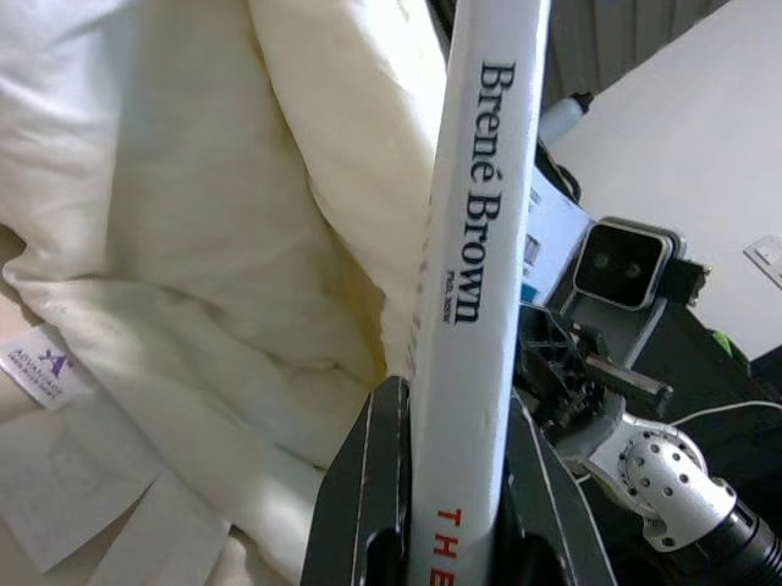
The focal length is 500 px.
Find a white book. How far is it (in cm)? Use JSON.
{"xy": [462, 344], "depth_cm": 6.6}
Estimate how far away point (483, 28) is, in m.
0.068
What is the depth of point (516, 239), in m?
0.067
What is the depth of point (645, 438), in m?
0.270
